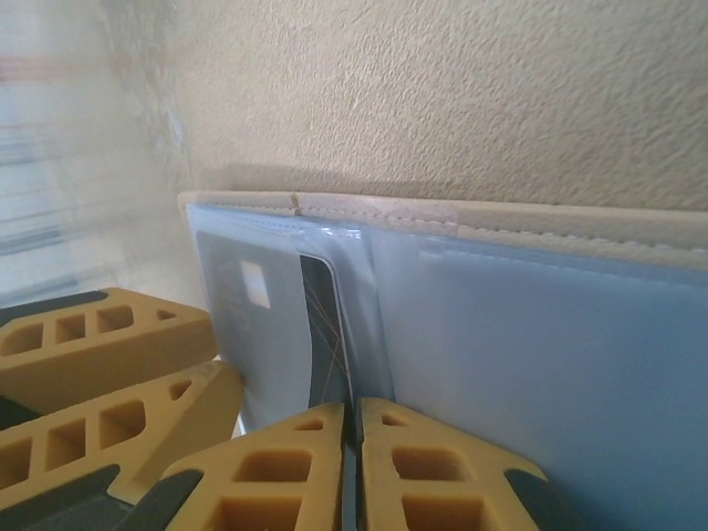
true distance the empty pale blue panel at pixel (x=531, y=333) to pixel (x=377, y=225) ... 3.1 centimetres
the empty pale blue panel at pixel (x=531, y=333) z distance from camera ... 5.9 centimetres
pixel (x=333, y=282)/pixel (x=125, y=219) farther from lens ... Pixel (x=125, y=219)
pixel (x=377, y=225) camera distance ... 7.7 centimetres
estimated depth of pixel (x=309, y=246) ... 8.6 centimetres
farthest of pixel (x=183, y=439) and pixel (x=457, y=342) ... Pixel (x=183, y=439)
